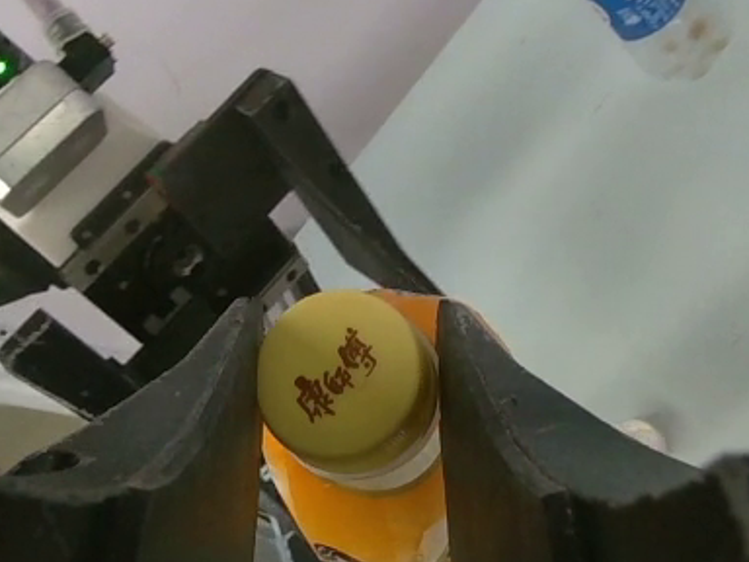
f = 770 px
> Looking at the picture, what's the actual width of the yellow-orange cap @ (346,369)?
Options: 17 mm | 32 mm
32 mm
> what depth is the yellow-orange cap @ (346,369) at
Options: 243 mm | 130 mm
130 mm
